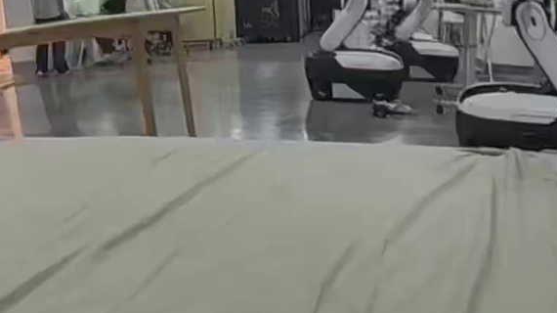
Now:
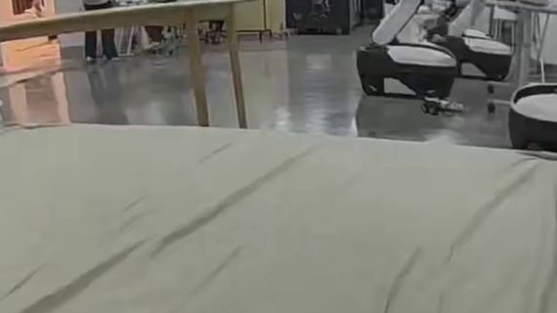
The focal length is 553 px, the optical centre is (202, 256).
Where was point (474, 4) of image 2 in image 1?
[421, 8]
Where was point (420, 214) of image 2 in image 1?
[357, 212]
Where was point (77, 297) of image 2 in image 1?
[21, 303]
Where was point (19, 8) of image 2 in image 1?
out of view
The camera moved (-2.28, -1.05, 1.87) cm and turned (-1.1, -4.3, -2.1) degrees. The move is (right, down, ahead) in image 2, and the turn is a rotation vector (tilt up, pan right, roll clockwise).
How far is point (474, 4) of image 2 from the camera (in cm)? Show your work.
Same point in image 1: (421, 8)
Lens distortion: too large to triangulate
Depth by eye ≈ 420.2 cm
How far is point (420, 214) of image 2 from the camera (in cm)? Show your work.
Same point in image 1: (357, 212)
Lens distortion: too large to triangulate
Depth by eye ≈ 74.8 cm
